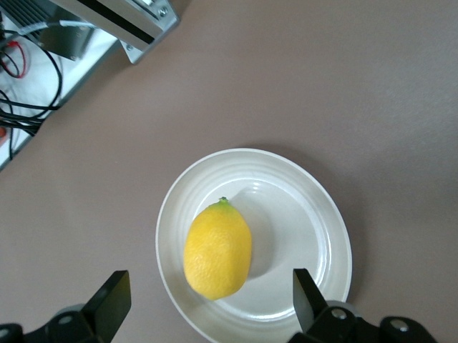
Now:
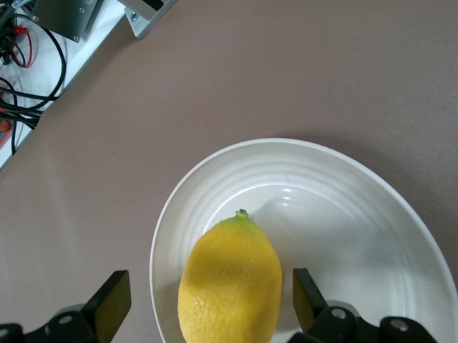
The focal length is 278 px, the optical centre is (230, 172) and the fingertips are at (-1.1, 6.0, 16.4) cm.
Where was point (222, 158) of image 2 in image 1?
[208, 162]
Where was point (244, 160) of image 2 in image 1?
[223, 162]
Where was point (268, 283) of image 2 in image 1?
[243, 242]
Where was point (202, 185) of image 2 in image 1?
[193, 181]
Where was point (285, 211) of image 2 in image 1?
[252, 196]
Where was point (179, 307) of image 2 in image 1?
[185, 262]
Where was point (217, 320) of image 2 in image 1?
[211, 266]
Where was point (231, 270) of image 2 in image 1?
[219, 236]
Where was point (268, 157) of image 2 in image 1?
[240, 160]
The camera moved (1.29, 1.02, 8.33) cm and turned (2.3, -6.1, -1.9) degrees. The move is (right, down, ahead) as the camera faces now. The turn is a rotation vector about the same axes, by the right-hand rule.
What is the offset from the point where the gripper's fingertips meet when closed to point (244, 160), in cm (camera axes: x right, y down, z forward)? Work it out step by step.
Same point in image 1: (223, 162)
Lens distortion: small, but the shift is too small to rely on once the turn is undone
Estimated depth ≈ 19.3 cm
Right of the camera = (x − centre x) × depth ÷ focal length = (244 − 230) × 19.3 ÷ 278 = 1.0 cm
Down from the camera = (y − centre y) × depth ÷ focal length = (160 − 172) × 19.3 ÷ 278 = -0.8 cm
Offset = (right, down, depth) − fingertips = (1.0, -0.8, 19.3) − (-1.1, 6.0, 16.4) = (2.1, -6.8, 2.9) cm
Would the fingertips close on that exact spot? no
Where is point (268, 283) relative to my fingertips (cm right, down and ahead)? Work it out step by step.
Same point in image 1: (243, 242)
Lens distortion: small
With the camera's turn undone = (243, 242) rotated by (-2.3, 6.1, 1.9) degrees = (271, 256)
Shift in y = 256 − 283 = -27 px
Pixels from centre = 256 − 172 = 84 px
Depth = (focal length × move down − pixels from centre × move ahead) ÷ shift = (278 × 1.02 − 84 × 8.33) ÷ (-27) = (283.56 − 699.72) ÷ (-27) = -416.16 ÷ (-27) = 15.4 cm
Right of the camera = (x − centre x) × depth ÷ focal length = (268 − 230) × 15.4 ÷ 278 = 2.1 cm
Down from the camera = (y − centre y) × depth ÷ focal length = (283 − 172) × 15.4 ÷ 278 = 6.1 cm
Offset = (right, down, depth) − fingertips = (2.1, 6.1, 15.4) − (-1.1, 6.0, 16.4) = (3.2, 0.1, -1.0) cm
Would the fingertips close on that exact spot? maybe
